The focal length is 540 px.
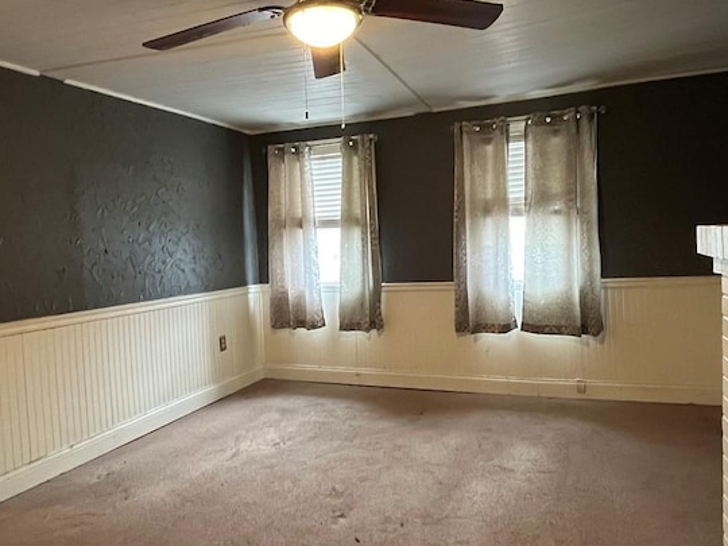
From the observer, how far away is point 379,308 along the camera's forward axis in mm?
4442

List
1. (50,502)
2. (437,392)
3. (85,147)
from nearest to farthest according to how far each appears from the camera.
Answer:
(50,502)
(85,147)
(437,392)

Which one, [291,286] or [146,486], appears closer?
[146,486]

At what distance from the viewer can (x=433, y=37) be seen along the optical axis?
263 centimetres

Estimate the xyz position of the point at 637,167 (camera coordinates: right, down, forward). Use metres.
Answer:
(1.90, -0.73, 3.72)

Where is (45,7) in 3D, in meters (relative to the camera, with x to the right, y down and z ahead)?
(-1.29, -1.08, 2.15)

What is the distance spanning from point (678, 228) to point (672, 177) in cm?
35

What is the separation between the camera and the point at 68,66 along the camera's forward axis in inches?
114

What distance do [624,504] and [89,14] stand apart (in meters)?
3.16

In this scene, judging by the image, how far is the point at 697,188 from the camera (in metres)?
3.60

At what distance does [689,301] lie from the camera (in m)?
3.67

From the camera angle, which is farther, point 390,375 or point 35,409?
point 390,375

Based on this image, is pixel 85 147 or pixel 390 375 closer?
pixel 85 147

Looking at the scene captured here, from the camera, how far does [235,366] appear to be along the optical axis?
15.1ft

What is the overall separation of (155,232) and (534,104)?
2.87 metres

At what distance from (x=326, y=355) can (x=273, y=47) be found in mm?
2750

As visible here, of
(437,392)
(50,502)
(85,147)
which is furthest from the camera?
(437,392)

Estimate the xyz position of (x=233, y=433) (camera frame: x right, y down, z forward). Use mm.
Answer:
(-845, 1040, 3542)

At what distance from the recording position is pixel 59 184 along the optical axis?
10.1ft

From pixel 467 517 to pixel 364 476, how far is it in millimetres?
627

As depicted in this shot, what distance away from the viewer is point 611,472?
9.11 ft

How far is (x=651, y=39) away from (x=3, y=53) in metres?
3.33

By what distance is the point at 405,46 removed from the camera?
2758mm
